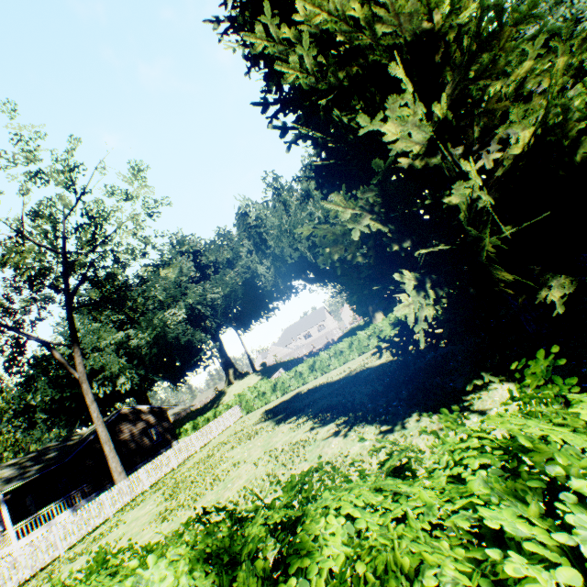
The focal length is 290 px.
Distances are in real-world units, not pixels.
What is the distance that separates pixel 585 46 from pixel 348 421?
11012 mm

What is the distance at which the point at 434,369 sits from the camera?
10562 millimetres

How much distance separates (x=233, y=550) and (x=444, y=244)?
6261 mm

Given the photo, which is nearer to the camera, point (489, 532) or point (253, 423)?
point (489, 532)

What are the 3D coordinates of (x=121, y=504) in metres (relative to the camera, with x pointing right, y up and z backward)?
(-10.52, -12.93, -17.95)

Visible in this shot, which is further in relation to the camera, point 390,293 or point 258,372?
point 258,372

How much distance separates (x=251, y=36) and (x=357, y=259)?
686 cm

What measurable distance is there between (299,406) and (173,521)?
30.8ft

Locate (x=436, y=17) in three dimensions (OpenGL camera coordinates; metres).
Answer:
(3.09, 5.98, -6.37)

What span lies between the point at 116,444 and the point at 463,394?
31.2 m

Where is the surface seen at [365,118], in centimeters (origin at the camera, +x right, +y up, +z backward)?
(149, 361, -606)

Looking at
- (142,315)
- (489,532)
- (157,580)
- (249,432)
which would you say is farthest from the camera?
(142,315)

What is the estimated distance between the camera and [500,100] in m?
6.30

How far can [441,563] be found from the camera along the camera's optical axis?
3.65 feet

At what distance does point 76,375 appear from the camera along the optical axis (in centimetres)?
1998

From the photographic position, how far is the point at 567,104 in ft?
15.1

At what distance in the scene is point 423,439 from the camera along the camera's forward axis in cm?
625

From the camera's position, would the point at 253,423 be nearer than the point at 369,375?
No

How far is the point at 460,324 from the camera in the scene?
8359mm

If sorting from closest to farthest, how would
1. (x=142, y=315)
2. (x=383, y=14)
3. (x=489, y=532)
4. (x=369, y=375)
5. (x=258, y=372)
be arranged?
1. (x=489, y=532)
2. (x=383, y=14)
3. (x=369, y=375)
4. (x=142, y=315)
5. (x=258, y=372)

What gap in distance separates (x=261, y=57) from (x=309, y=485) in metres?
12.4

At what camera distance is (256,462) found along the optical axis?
1134 centimetres

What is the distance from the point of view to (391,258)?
8258mm
